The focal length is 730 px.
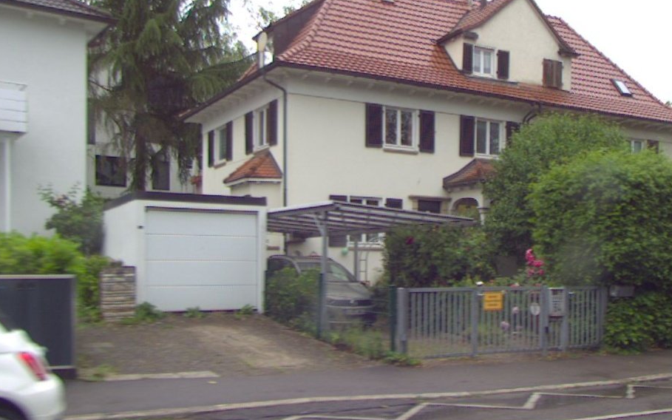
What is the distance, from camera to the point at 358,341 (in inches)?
486

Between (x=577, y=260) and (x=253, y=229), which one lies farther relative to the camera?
(x=253, y=229)

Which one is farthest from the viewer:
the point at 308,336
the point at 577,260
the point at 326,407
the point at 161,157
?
the point at 161,157

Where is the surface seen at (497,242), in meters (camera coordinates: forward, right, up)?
(20.53, 4.58, -0.90)

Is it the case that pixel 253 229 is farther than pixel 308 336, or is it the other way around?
pixel 253 229

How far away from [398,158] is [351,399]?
15.5 metres

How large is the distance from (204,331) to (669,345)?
8.90 meters

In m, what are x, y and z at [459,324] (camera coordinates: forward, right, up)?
(14.99, 2.58, -2.30)

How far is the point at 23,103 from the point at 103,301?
6.67 meters

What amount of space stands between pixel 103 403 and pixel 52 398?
6.91 feet

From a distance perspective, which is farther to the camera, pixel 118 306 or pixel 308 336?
pixel 118 306

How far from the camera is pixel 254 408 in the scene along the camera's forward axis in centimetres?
796

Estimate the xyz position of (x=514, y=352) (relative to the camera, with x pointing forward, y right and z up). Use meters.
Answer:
(12.78, 3.20, -2.45)

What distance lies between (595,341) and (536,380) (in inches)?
161

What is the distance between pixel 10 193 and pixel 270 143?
769cm

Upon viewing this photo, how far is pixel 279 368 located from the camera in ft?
33.6

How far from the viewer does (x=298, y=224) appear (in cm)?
1980

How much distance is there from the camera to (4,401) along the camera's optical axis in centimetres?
525

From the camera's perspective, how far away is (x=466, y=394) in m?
9.21

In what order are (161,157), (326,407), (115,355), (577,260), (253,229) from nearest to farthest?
1. (326,407)
2. (115,355)
3. (577,260)
4. (253,229)
5. (161,157)

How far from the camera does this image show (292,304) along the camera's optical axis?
1479cm

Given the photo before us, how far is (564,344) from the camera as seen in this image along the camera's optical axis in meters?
13.9

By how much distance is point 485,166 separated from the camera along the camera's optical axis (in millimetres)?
21074
